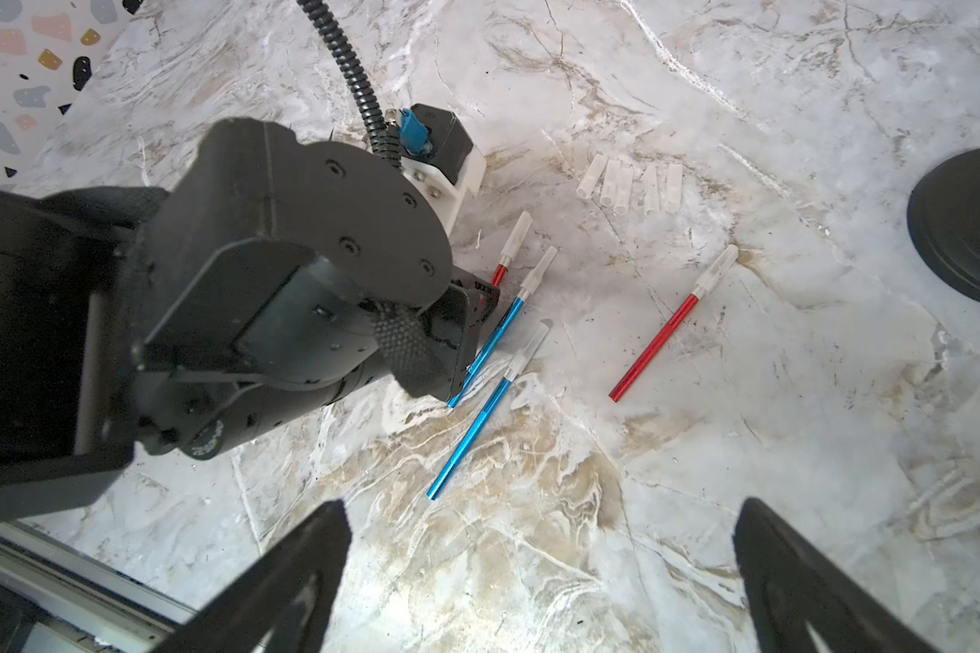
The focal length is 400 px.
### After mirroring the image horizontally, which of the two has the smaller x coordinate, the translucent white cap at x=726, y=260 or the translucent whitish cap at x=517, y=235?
The translucent white cap.

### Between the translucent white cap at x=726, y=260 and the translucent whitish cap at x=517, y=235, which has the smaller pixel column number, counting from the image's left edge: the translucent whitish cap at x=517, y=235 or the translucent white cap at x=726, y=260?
The translucent whitish cap.

